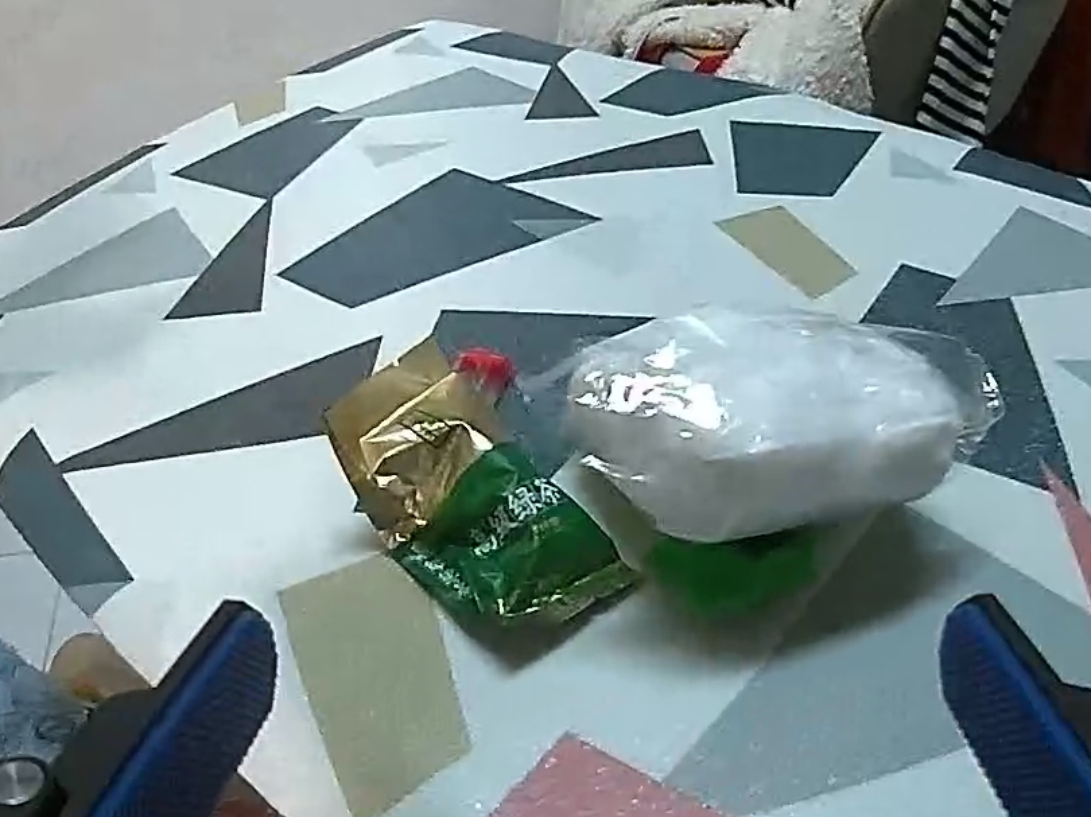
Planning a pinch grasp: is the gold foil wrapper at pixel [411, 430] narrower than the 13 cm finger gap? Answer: Yep.
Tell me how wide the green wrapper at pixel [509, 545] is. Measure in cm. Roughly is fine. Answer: Just about 5 cm.
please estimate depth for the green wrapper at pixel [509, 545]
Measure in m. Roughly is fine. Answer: About 0.25 m.
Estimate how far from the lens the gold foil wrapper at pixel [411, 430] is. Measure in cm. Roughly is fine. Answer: That's 26 cm.
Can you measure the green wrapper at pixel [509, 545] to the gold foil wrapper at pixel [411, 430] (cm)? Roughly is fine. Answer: Around 5 cm.
